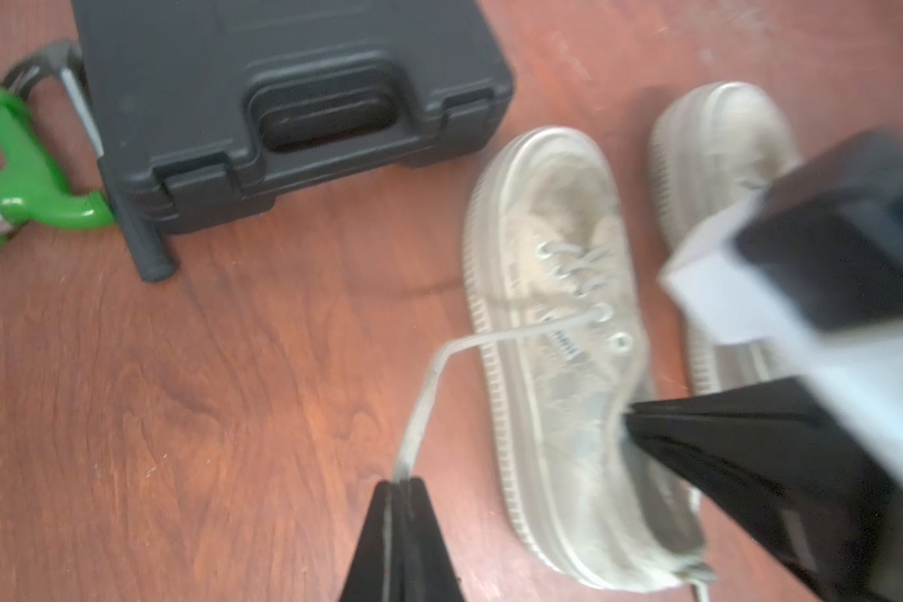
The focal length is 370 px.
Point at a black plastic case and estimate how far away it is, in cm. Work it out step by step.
Location: (286, 64)
Edge pixels: (90, 91), (483, 18)
Apparent size = sqrt((483 - 90)^2 + (91 - 18)^2) = 400 px
Real size ≈ 22.2 cm
Distance = focal length * real size / apparent size = 370 * 22.2 / 400 = 20.5 cm
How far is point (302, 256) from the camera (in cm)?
24.6
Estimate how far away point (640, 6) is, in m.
0.357
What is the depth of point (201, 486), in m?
0.205
